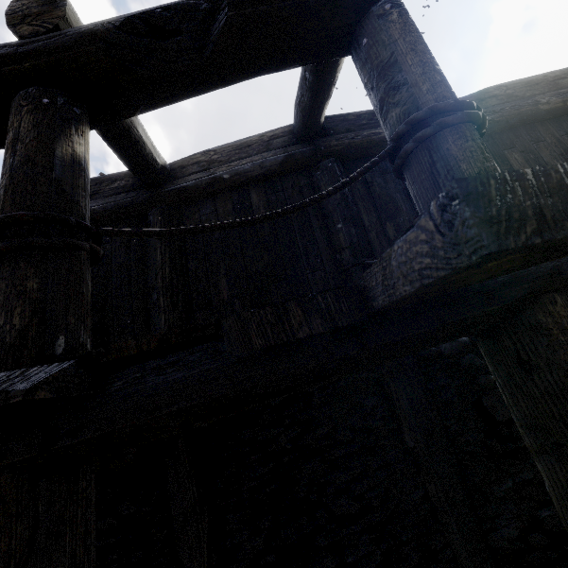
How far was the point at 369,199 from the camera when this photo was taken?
413 centimetres

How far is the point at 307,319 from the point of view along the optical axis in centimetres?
103

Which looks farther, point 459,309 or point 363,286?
point 459,309

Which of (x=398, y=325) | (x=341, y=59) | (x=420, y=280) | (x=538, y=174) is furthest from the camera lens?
(x=341, y=59)

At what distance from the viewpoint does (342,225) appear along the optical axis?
387cm

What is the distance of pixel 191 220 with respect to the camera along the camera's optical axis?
403 cm

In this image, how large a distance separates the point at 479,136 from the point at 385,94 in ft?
2.03

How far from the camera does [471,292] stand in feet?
4.32

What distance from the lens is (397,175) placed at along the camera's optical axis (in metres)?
1.92

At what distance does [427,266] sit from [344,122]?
15.1 ft

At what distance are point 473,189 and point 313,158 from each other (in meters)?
4.03

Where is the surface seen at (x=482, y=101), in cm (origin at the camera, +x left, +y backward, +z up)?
(-307, -478, 282)

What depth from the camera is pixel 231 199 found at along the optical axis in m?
4.13

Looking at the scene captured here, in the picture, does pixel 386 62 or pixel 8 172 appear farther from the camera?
pixel 386 62

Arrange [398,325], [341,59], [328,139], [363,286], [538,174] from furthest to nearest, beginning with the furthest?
[328,139]
[341,59]
[398,325]
[363,286]
[538,174]

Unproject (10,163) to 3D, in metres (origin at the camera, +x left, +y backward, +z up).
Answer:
(1.43, -1.59, 0.63)

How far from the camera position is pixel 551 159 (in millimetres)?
4416

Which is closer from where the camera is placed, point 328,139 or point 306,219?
point 306,219

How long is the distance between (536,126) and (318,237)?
3.88m

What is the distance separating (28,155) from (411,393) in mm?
3656

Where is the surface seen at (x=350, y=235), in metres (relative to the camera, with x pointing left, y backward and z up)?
(-0.83, -3.83, 0.60)

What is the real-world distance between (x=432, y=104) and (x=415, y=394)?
273 centimetres

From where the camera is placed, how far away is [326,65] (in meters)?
3.07
